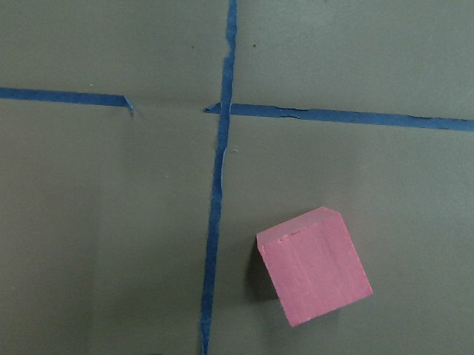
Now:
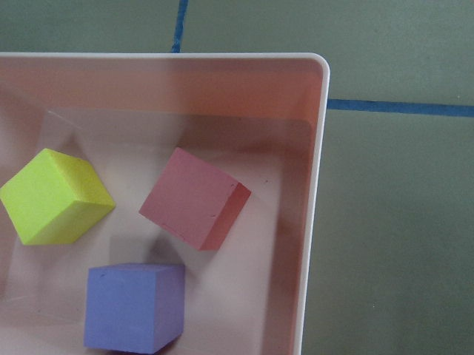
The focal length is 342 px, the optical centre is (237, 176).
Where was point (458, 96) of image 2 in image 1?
[93, 83]
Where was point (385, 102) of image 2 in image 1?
[27, 89]
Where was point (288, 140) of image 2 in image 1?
out of view
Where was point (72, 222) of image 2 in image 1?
out of view
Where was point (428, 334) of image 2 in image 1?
[59, 309]
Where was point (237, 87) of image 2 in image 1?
out of view
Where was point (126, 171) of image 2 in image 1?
out of view
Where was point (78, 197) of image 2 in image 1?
out of view
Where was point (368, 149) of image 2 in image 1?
[10, 138]
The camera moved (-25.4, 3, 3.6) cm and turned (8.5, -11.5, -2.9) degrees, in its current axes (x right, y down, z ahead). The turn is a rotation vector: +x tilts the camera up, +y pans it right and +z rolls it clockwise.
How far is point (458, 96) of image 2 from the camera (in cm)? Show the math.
In image 1: (93, 83)
Lens distortion: small
With the camera's turn undone = (93, 83) rotated by (-8.5, 11.5, 2.9) degrees = (175, 135)
Parallax in x = 175 - 458 = -283 px
Pixels from centre = 175 - 237 = -62 px
Depth = (focal length · move right - pixels from centre · move ahead) / parallax = (342 · (-25.4) - (-62) · 3.6) / (-283) = (-8686.8 - (-223.2)) / (-283) = -8463.6 / (-283) = 29.9 cm
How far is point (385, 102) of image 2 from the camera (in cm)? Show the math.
In image 1: (27, 89)
Lens distortion: small
With the camera's turn undone = (27, 89) rotated by (-8.5, 11.5, 2.9) degrees = (119, 139)
Parallax in x = 119 - 385 = -266 px
Pixels from centre = 119 - 237 = -118 px
Depth = (focal length · move right - pixels from centre · move ahead) / parallax = (342 · (-25.4) - (-118) · 3.6) / (-266) = (-8686.8 - (-424.8)) / (-266) = -8262 / (-266) = 31.1 cm
